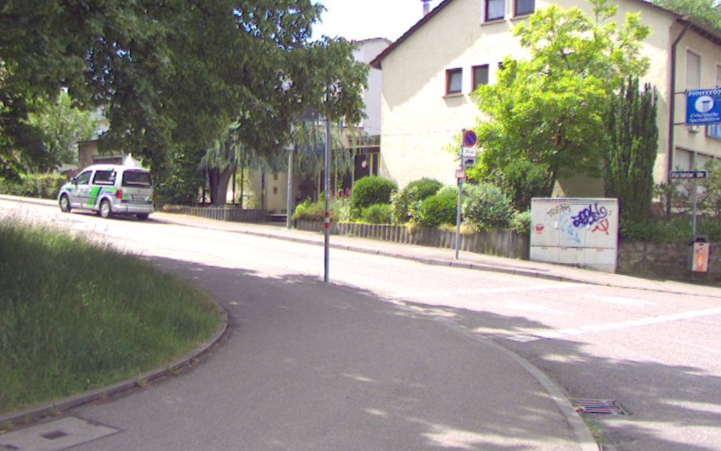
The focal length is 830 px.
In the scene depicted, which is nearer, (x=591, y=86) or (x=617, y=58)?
(x=591, y=86)

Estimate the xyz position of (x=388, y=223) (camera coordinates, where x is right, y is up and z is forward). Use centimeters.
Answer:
(75, 4, 2564)

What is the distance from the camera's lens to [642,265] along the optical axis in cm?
2305

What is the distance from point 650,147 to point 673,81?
17.1 feet

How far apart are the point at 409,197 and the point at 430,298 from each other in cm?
1207

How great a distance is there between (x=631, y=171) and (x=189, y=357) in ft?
57.9

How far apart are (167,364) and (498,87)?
20558 mm

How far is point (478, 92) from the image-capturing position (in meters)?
30.6

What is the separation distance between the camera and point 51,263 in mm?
10821

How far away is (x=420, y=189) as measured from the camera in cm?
2666

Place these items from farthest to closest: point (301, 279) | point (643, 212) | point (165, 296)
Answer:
point (643, 212) > point (301, 279) > point (165, 296)

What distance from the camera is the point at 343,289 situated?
44.3 ft

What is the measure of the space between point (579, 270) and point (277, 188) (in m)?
18.2

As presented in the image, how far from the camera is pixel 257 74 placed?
1048cm

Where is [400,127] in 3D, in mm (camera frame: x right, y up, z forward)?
(1374, 3550, 32385)

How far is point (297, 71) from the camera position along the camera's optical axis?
10976mm

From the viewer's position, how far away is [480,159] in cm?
2645

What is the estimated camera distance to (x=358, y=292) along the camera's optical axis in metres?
13.4

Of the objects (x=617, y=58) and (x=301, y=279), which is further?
(x=617, y=58)

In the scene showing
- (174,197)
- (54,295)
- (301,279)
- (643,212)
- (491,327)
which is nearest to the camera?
(54,295)

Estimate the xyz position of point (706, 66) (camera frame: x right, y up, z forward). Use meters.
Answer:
(10.71, 4.84, 29.55)

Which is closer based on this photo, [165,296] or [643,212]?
[165,296]

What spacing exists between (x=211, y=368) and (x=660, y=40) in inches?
914
